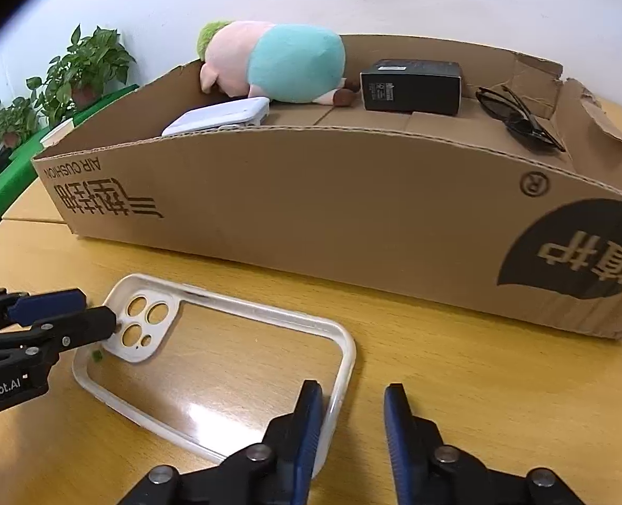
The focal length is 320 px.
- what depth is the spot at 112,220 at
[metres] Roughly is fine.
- Maybe 0.19 m.
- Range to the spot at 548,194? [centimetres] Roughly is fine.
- I'd estimate 8 cm.
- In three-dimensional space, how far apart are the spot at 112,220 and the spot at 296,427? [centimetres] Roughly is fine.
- Somewhere around 19 cm.
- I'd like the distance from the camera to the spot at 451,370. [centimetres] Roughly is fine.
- It's 12 cm away.
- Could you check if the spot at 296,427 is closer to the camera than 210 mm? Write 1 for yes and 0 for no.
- 1
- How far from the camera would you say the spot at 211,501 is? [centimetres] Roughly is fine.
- Approximately 5 cm.
